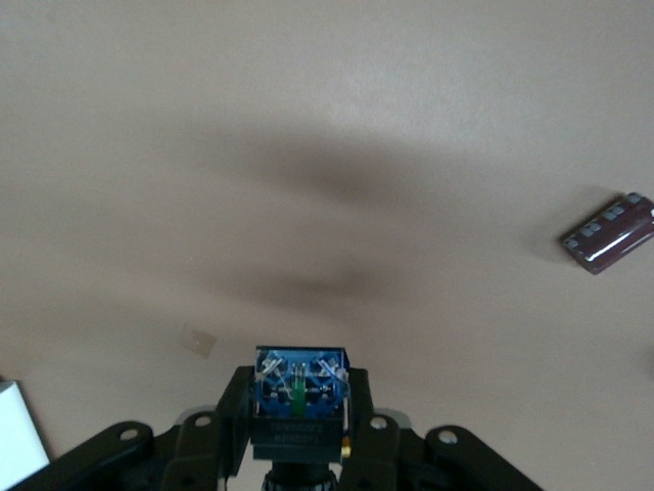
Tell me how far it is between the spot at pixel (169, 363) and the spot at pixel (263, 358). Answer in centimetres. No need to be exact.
Roughly 23 centimetres in a straight line.
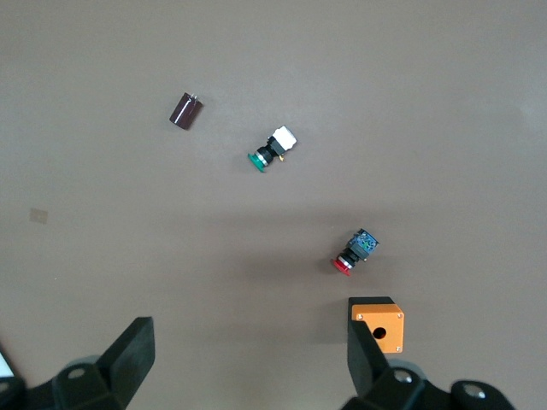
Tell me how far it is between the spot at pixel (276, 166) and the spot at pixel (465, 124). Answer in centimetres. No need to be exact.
Roughly 32 centimetres in a straight line.
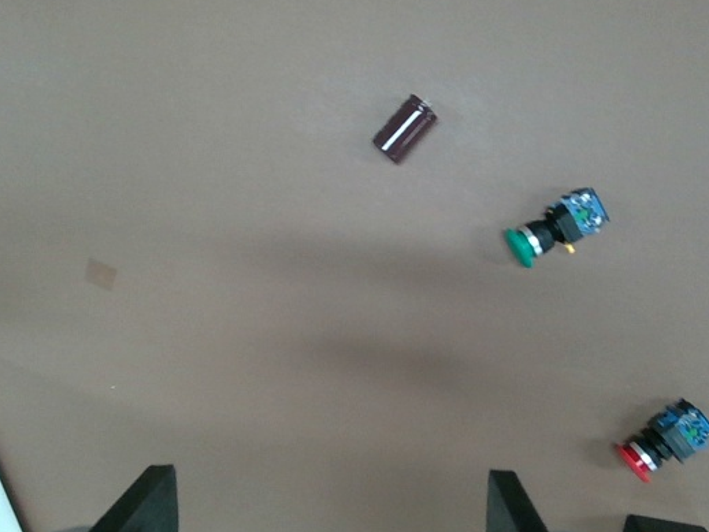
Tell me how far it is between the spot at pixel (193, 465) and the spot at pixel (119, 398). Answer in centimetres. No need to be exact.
Roughly 10 centimetres in a straight line.
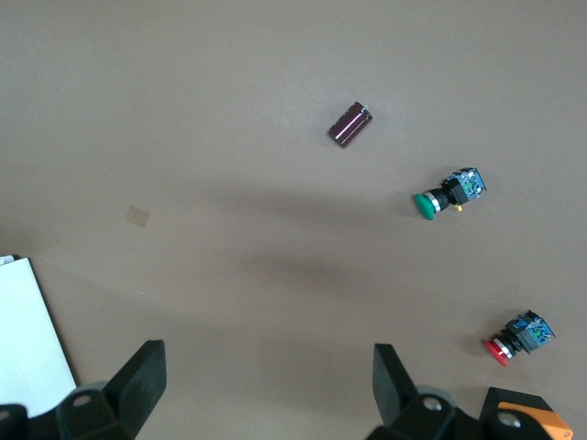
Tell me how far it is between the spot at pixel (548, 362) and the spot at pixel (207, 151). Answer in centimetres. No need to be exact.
Roughly 56 centimetres in a straight line.
